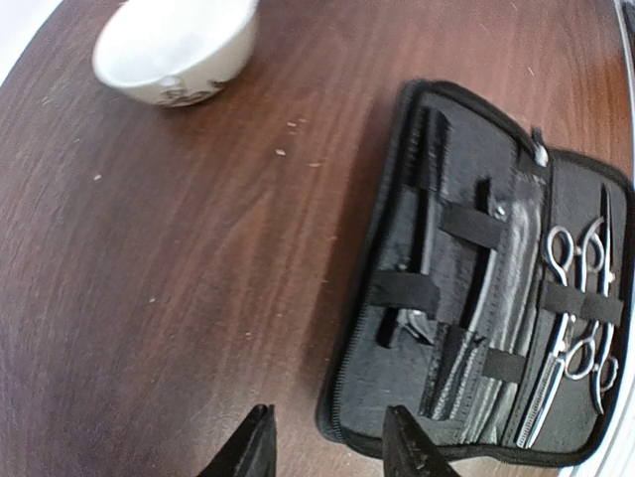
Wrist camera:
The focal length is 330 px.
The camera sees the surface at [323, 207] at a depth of 20.5 cm.
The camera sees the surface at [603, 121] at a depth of 20.8 cm.
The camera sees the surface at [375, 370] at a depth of 16.2 cm.
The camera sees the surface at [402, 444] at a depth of 6.9 cm.
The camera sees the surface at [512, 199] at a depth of 19.0 cm.
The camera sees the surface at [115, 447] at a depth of 18.3 cm.
